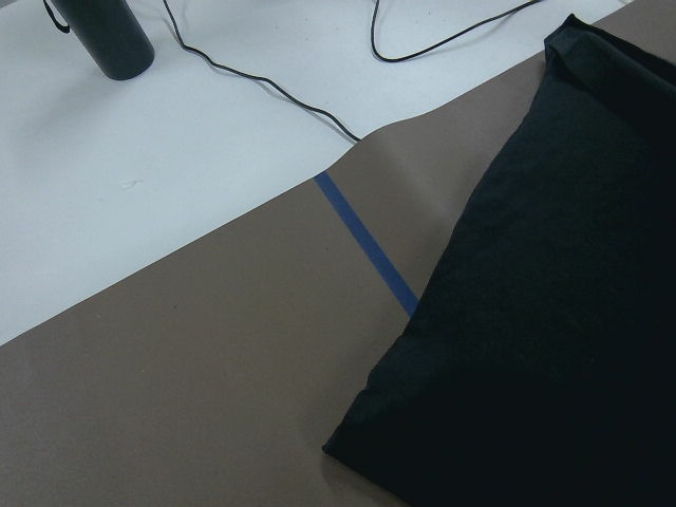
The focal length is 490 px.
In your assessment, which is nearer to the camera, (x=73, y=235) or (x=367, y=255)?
(x=367, y=255)

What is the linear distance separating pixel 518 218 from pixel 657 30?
21.0 cm

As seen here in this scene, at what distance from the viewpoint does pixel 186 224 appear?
0.486 meters

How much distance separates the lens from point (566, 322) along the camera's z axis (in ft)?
0.875

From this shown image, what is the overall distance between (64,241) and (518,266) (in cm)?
44.2

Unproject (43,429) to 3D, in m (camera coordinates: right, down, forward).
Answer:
(-0.179, 0.105, 0.298)

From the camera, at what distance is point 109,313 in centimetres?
33.0

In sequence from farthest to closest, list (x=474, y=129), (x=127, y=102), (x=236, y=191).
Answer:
(x=127, y=102), (x=236, y=191), (x=474, y=129)

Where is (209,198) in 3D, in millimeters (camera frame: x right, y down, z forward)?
(-131, -59, 499)

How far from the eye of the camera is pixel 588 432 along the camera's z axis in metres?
0.242

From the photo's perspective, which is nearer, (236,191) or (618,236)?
(618,236)

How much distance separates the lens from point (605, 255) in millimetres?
282

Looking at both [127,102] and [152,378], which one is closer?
[152,378]

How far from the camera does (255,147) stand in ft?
1.722

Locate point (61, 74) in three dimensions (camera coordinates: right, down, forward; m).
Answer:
(-0.367, -0.241, 0.649)

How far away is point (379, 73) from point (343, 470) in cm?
43.2

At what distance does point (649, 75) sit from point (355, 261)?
0.228 m

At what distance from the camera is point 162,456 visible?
278 millimetres

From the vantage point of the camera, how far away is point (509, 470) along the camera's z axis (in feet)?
0.787

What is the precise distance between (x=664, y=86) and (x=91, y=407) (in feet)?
1.363

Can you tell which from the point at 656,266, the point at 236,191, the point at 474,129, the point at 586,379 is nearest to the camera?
the point at 586,379

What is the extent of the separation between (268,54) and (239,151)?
0.152 metres

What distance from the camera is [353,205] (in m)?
0.336
